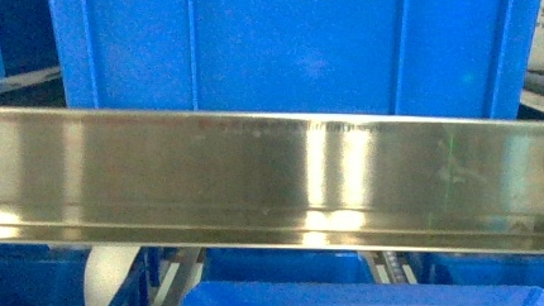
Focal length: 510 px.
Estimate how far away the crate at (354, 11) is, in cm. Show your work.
Actual size: about 30.5 cm
Opposite edges: (52, 11), (537, 11)
Apparent size = 537 - 52 = 485 px
Depth = focal length * actual size / apparent size = 510 * 30.5 / 485 = 32.1 cm
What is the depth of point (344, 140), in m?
0.334
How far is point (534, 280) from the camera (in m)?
1.009
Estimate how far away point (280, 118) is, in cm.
32.5
